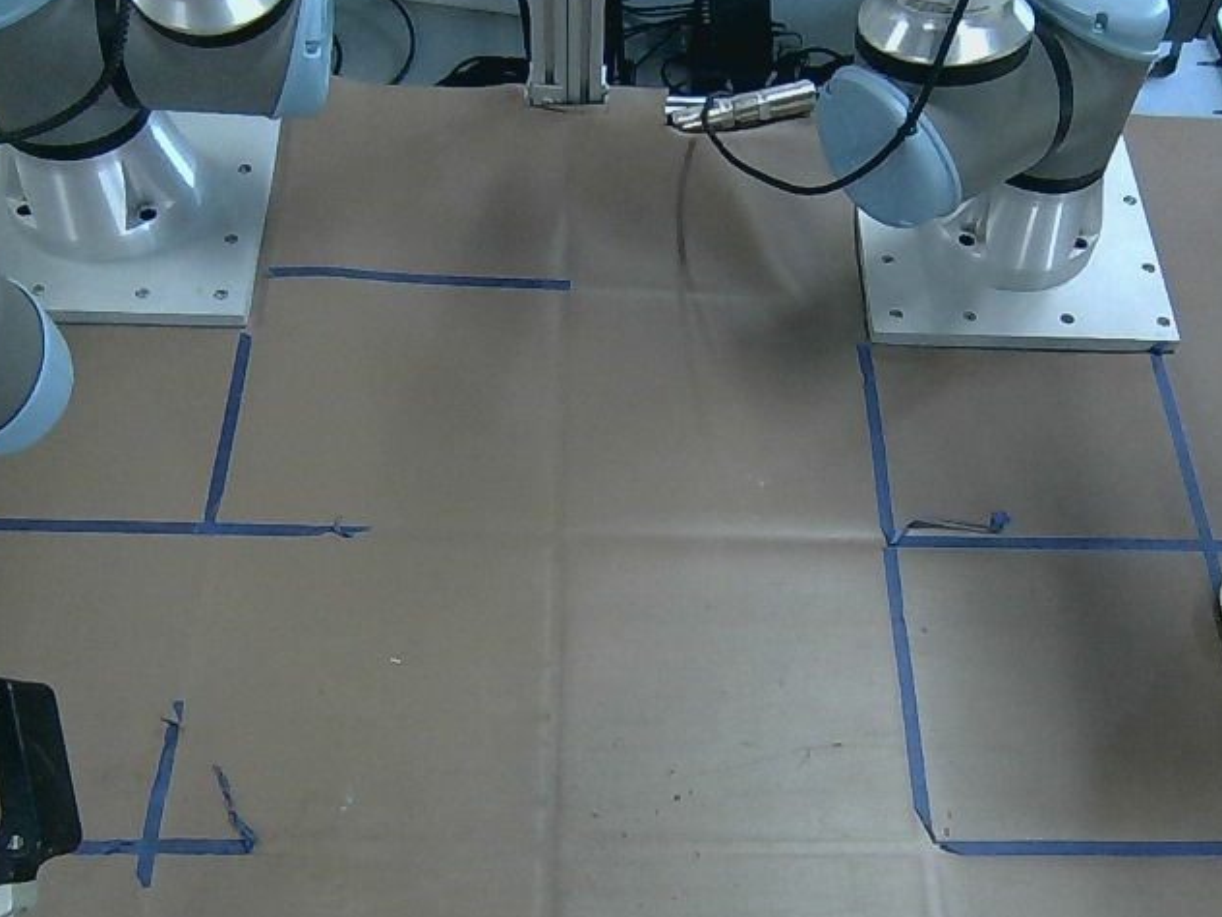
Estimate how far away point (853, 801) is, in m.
0.876
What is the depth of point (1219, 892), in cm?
86.1
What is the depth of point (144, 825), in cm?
85.0
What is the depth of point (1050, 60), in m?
0.915
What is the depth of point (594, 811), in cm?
86.8
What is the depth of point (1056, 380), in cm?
107.0
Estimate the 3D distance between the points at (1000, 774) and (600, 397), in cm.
41.2
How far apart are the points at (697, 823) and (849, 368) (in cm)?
40.6
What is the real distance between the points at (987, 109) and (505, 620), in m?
0.466
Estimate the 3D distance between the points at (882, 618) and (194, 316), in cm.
58.0
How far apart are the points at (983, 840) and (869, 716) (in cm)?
11.0
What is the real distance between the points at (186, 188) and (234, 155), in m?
0.077
